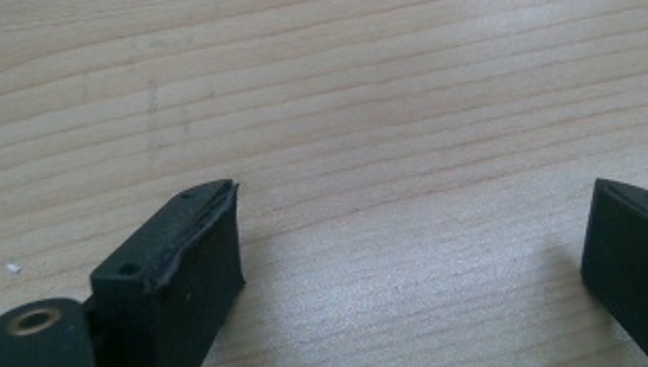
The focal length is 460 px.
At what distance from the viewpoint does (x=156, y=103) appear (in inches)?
5.32

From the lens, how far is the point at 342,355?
0.328 ft

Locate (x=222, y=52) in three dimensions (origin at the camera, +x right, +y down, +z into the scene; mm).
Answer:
(-30, -40, 142)

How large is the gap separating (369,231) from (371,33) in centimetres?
6.5

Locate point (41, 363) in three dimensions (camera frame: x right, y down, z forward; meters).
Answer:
(-0.031, 0.020, 0.054)

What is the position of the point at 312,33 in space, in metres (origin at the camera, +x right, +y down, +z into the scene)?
(-0.003, -0.046, 0.143)

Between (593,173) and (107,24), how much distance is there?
150mm

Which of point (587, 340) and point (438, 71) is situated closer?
point (587, 340)

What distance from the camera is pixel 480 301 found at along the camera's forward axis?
102 millimetres

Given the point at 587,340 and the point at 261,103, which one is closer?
the point at 587,340

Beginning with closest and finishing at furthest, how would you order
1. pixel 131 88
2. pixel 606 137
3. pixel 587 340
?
pixel 587 340
pixel 606 137
pixel 131 88

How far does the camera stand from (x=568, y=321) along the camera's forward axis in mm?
98

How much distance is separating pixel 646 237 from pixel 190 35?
132 mm

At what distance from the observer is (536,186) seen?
0.113 meters

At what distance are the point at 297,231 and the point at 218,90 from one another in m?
0.050

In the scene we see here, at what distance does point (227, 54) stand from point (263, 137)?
33mm

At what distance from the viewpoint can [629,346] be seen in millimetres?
95

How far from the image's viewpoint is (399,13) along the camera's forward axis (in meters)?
0.144

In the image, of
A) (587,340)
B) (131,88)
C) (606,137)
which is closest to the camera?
(587,340)

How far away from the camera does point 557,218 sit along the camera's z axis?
0.109m

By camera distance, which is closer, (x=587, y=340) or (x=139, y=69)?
(x=587, y=340)

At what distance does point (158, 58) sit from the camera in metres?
0.143
